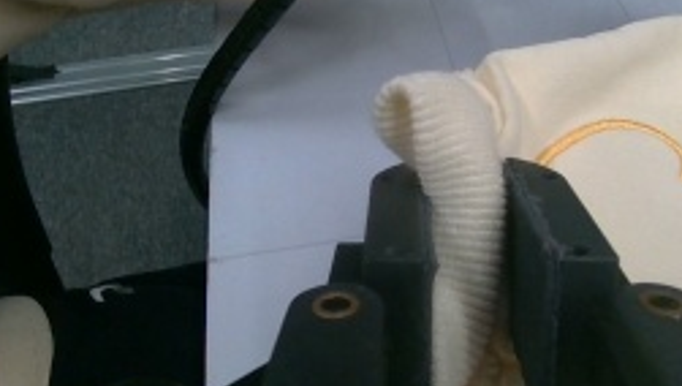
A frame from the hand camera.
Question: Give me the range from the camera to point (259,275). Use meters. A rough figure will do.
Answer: Approximately 0.21 m.

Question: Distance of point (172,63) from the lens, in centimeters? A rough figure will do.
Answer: Approximately 119 cm.

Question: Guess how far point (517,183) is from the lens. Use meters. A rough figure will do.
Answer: Approximately 0.09 m.

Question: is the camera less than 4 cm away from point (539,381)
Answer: No.

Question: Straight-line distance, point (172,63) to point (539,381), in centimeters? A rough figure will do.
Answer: Approximately 120 cm.

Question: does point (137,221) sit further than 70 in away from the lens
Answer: No.

